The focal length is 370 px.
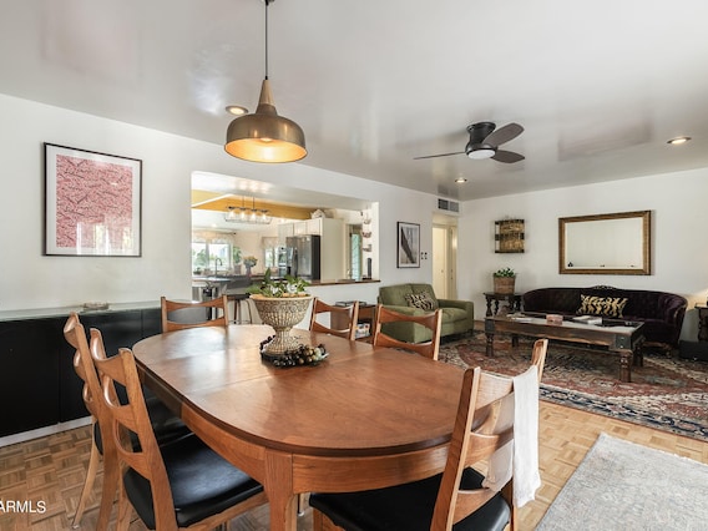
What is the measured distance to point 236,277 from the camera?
6.42 m

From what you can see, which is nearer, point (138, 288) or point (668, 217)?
point (138, 288)

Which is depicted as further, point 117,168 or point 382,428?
point 117,168

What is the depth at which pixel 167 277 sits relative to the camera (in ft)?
11.3

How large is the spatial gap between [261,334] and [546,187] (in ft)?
18.4

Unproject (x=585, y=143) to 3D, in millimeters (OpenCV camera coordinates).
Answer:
(2374, -1247, 3761)

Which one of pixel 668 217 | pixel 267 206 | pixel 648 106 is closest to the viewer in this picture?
pixel 648 106

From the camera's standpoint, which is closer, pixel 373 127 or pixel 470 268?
pixel 373 127

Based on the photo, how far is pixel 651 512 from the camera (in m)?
1.75

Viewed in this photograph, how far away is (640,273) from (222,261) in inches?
339

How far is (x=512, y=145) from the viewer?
382 cm

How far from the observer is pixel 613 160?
439 cm

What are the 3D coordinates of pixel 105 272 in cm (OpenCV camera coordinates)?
(-209, 6, 309)

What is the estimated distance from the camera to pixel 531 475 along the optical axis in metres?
1.02

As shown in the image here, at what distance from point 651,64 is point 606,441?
2428 millimetres

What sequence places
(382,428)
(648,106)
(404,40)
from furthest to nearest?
(648,106) > (404,40) > (382,428)

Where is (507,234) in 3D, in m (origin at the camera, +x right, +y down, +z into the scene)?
(2.77, -0.55, 6.60)

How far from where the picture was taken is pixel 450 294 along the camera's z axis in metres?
8.13

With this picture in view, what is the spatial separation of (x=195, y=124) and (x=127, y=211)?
3.14ft

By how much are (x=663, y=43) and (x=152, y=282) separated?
4048 mm

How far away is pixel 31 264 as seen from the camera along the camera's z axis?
2769mm

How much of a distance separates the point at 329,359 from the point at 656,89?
9.71 ft

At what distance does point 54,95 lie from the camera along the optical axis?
2655 mm
